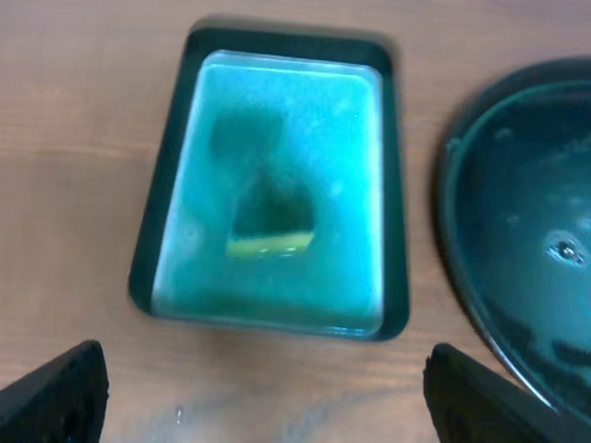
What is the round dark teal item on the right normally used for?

Holding or serving food

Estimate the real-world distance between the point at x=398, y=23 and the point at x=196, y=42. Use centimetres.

About 21.4 centimeters apart.

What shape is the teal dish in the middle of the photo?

It is a rectangle with rounded corners.

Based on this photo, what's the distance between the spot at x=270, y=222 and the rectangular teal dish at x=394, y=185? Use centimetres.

Approximately 11.7 centimeters.

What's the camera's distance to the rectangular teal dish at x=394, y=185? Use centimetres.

Close to 34.2 centimeters.

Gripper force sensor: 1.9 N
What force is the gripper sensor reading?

1.9 N

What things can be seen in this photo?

There are two teal dishes on a brown wooden surface, with two dark gripper fingers at the bottom edge.

